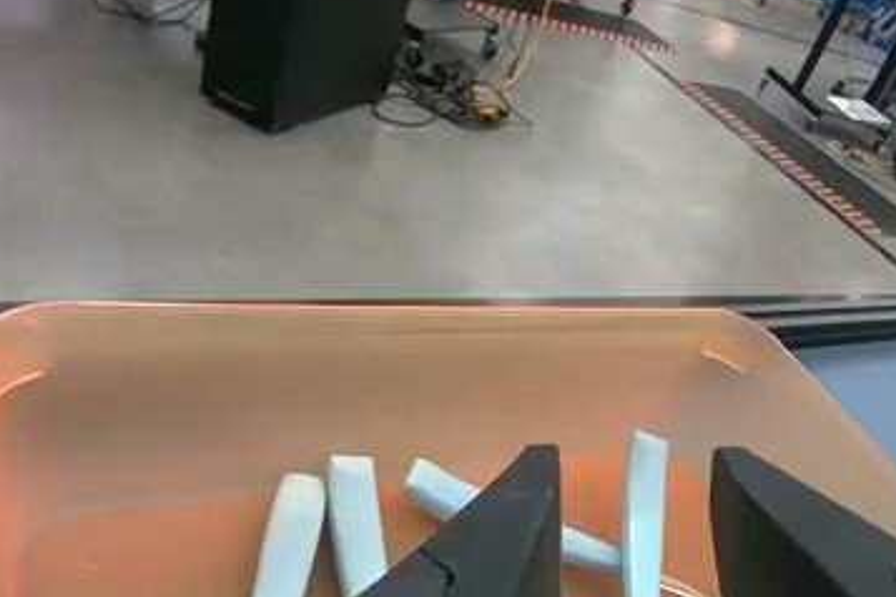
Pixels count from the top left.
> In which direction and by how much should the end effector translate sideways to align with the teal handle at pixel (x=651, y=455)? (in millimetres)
Right by 21 millimetres
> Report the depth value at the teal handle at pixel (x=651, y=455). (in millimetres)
305 millimetres
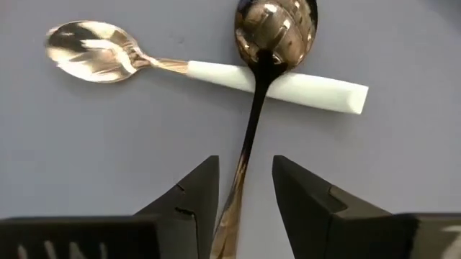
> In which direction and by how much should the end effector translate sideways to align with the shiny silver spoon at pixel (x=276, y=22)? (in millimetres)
Right by 12 millimetres
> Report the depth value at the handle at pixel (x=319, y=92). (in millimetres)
121 millimetres
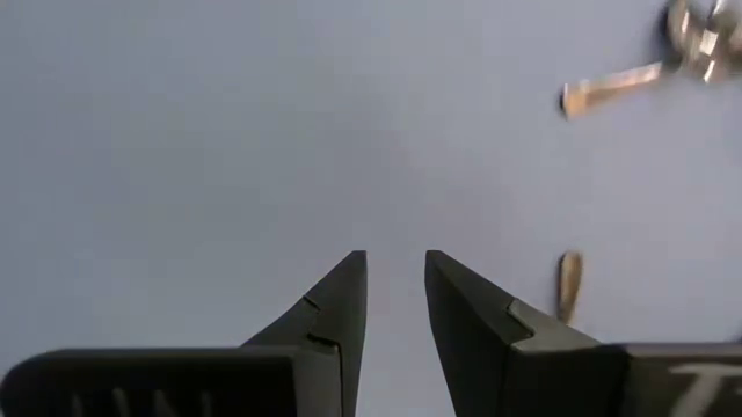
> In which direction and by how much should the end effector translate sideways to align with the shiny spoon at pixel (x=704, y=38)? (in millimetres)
Right by 234 millimetres
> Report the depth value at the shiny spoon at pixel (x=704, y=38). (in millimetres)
274 millimetres
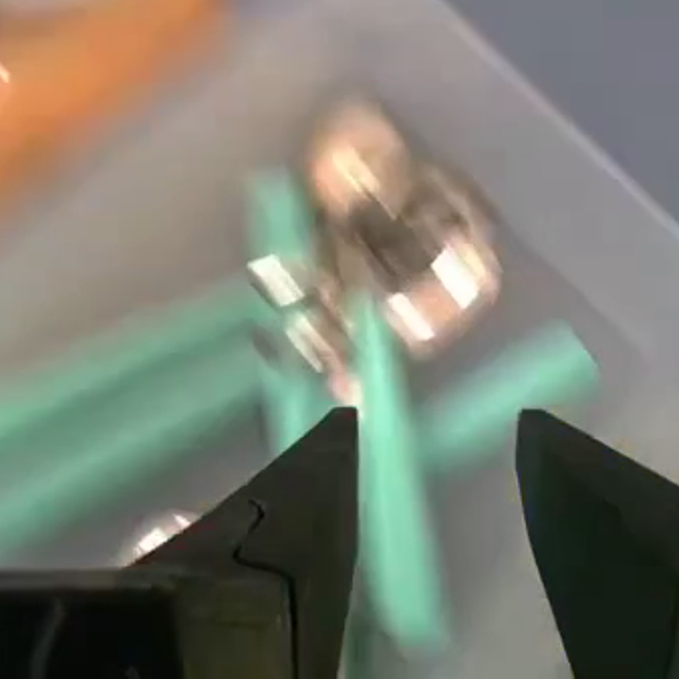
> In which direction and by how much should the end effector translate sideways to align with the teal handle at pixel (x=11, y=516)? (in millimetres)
Left by 130 millimetres
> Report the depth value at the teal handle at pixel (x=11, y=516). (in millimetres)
209 millimetres
